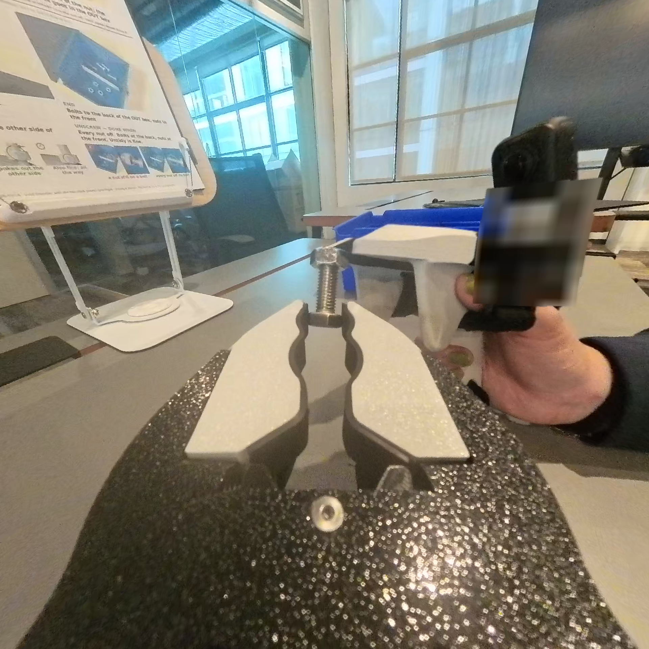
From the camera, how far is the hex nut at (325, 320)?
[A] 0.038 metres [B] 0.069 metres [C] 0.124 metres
C
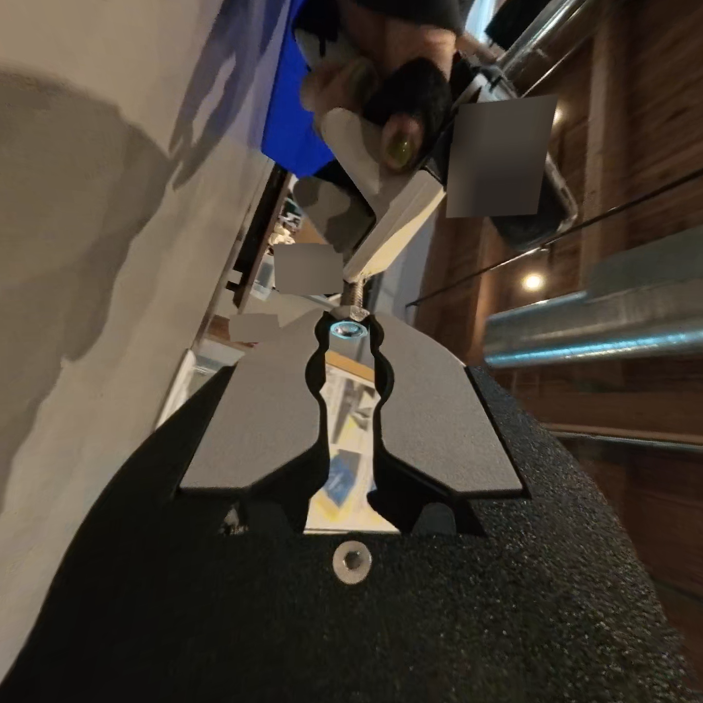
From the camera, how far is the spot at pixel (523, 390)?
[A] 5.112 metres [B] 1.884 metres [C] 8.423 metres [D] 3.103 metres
D
